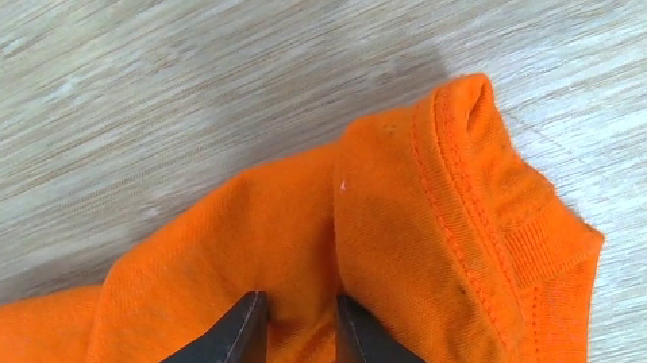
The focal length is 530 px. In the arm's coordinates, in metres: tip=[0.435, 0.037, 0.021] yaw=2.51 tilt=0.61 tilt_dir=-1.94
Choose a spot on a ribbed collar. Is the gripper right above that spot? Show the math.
Ribbed collar: pixel (466, 231)
Going straight down, the gripper lands at: (297, 307)
Offset right in the image ≈ 0.041 m
Offset up in the image ≈ 0.032 m
Image right, in the arm's axes = (cos(yaw), sin(yaw)) = (cos(2.51), sin(2.51)) = (-0.807, 0.590)
Image up, in the arm's axes = (-sin(yaw), cos(yaw)) = (-0.590, -0.807)
Move = offset right * image right + offset up * image up = 0.041 * (-0.807, 0.590) + 0.032 * (-0.590, -0.807) = (-0.052, -0.002) m
Goal = tip + move = (0.435, 0.037) + (-0.052, -0.002) = (0.383, 0.035) m
Length of the move = sqrt((-0.052)^2 + (-0.002)^2) = 0.052 m
Lined up (within 0.02 m)? 0.052 >= 0.02, so no
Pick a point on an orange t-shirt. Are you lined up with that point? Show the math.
Orange t-shirt: pixel (224, 231)
Going straight down, the gripper lands at: (297, 307)
Offset right in the image ≈ -0.017 m
Offset up in the image ≈ 0.023 m
Image right, in the arm's axes = (cos(yaw), sin(yaw)) = (cos(2.51), sin(2.51)) = (-0.807, 0.590)
Image up, in the arm's axes = (-sin(yaw), cos(yaw)) = (-0.590, -0.807)
Move = offset right * image right + offset up * image up = -0.017 * (-0.807, 0.590) + 0.023 * (-0.590, -0.807) = (0.000, -0.029) m
Goal = tip + move = (0.435, 0.037) + (0.000, -0.029) = (0.435, 0.008) m
Length of the move = sqrt(0.000^2 + (-0.029)^2) = 0.029 m
Lined up (within 0.02 m)? 0.029 >= 0.02, so no
